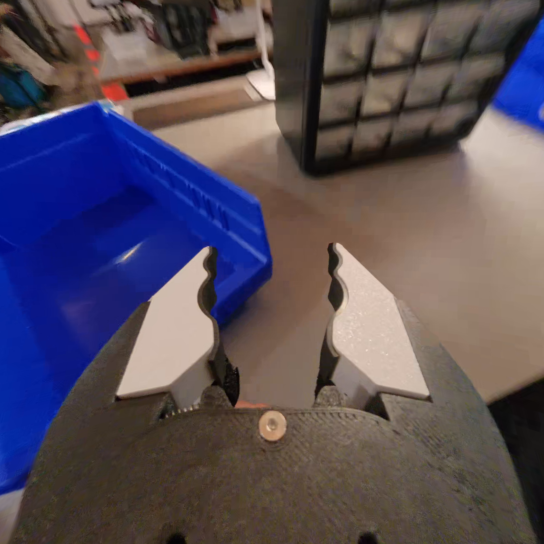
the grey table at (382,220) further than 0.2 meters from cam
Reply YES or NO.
YES
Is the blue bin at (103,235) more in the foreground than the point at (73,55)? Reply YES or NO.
YES
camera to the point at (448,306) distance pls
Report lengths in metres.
roughly 0.215 meters
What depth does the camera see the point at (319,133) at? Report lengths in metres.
roughly 0.290 meters
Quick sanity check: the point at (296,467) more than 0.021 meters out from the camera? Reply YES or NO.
YES
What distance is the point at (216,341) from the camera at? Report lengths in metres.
roughly 0.074 meters
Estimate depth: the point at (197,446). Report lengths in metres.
roughly 0.047 meters
